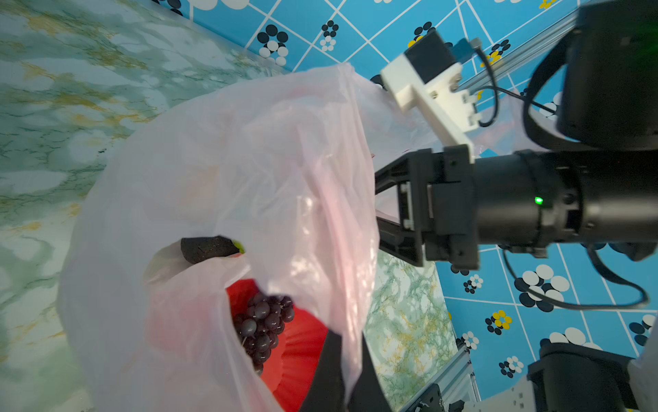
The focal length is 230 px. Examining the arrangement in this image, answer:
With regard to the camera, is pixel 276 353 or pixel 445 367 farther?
pixel 445 367

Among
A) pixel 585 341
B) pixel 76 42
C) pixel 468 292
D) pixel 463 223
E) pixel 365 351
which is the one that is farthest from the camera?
pixel 468 292

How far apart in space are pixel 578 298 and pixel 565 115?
2.338ft

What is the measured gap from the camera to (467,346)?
28.78 inches

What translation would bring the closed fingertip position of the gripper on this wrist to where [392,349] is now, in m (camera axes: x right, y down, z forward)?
(0.119, 0.279, 0.426)

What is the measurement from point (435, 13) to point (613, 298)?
0.746 m

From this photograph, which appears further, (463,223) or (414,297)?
(414,297)

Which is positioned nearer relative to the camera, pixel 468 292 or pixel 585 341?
pixel 585 341

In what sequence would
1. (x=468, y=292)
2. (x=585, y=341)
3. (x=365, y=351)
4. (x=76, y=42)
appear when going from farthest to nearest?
(x=468, y=292)
(x=585, y=341)
(x=76, y=42)
(x=365, y=351)

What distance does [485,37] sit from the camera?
2.031 ft

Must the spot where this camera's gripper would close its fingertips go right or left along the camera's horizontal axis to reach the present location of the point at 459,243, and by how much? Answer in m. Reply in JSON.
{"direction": "right", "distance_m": 0.067}

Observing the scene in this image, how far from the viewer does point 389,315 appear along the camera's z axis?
55.1cm

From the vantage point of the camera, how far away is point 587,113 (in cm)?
11.2

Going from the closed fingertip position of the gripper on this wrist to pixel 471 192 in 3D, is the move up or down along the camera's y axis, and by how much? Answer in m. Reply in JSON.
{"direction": "up", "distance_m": 0.051}

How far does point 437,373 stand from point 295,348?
46.2cm

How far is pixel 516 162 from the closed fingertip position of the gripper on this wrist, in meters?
0.137

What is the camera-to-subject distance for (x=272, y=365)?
0.340 meters

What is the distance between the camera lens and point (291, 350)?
35.9 cm

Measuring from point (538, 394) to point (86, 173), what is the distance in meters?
0.602

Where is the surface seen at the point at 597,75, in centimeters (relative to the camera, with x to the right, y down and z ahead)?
(11.8, -5.1, 10.5)

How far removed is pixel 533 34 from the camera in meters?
0.637

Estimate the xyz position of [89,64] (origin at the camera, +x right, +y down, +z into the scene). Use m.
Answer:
(-0.329, -0.158, 0.302)

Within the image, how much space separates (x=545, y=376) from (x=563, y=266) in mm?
441

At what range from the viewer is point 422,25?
55.5 cm

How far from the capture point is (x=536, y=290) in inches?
24.83

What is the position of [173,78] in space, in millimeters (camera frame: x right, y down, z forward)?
(-269, -174, 370)
